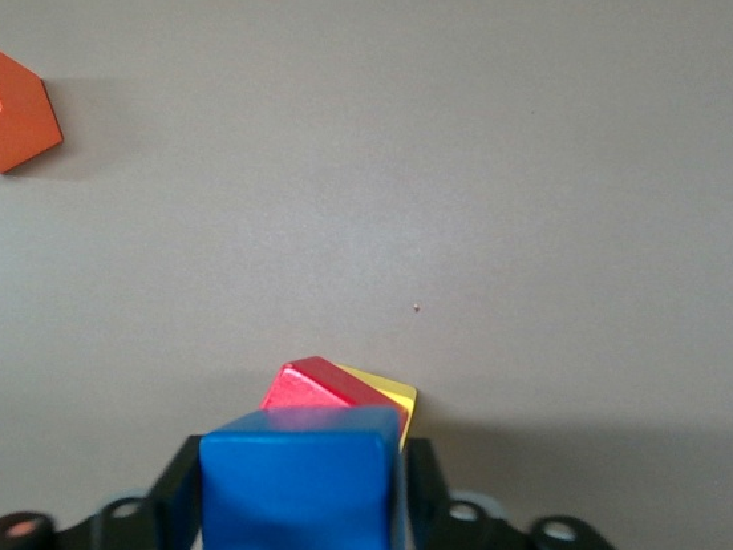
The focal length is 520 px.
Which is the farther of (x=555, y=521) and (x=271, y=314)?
(x=271, y=314)

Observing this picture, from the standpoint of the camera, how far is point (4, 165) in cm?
31.2

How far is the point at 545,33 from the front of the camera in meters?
0.287

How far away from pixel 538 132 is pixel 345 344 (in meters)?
0.156

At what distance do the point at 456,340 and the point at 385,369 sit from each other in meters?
0.041

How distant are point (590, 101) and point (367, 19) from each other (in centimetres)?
13.5

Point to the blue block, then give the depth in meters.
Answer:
(302, 501), 0.132 meters

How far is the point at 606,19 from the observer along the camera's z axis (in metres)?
0.284

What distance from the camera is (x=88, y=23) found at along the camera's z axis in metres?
0.325

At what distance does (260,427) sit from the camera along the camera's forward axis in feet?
0.470

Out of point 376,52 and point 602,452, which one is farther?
point 376,52

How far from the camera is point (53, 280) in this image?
309 millimetres

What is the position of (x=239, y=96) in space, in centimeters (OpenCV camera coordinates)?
(-7.6, -10.7, 30.6)

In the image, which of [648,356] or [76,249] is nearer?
[648,356]

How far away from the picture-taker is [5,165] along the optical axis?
0.312 m

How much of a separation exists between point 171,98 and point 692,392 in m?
0.332

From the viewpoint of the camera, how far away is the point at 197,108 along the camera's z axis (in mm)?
309

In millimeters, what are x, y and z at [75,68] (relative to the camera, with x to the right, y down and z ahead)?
(-188, -134, 323)

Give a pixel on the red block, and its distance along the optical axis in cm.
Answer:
(312, 387), 18.6 cm

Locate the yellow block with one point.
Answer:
(388, 389)
